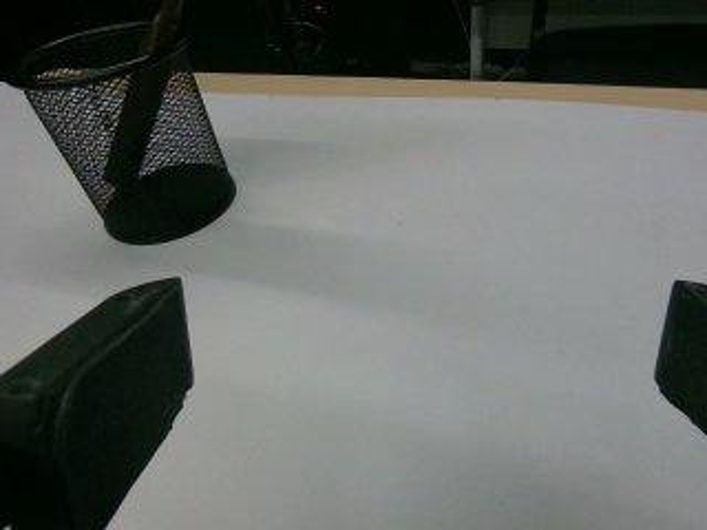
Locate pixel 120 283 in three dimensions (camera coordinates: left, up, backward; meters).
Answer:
(0.125, -0.010, -0.265)

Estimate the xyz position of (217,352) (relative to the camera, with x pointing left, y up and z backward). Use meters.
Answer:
(0.060, -0.039, -0.218)

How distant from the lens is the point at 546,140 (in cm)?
31.5

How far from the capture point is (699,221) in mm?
239

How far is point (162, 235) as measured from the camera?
28.5 cm

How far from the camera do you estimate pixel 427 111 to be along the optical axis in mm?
366

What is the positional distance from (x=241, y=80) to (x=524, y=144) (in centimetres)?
34.3

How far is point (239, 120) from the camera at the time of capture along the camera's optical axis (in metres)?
0.40

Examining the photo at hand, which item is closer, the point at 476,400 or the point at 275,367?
the point at 476,400

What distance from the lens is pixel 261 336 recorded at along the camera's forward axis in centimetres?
22.1

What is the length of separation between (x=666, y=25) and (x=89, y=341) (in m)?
1.34

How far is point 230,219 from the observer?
29.5 cm

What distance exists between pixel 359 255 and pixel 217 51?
1.58 meters

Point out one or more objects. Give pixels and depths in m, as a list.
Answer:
- cup (122, 133): 0.245 m

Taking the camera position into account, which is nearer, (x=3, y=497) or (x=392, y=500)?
(x=3, y=497)

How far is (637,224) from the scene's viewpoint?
0.24 metres

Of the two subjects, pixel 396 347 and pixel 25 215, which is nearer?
pixel 396 347

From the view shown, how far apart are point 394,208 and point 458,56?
1.73 meters
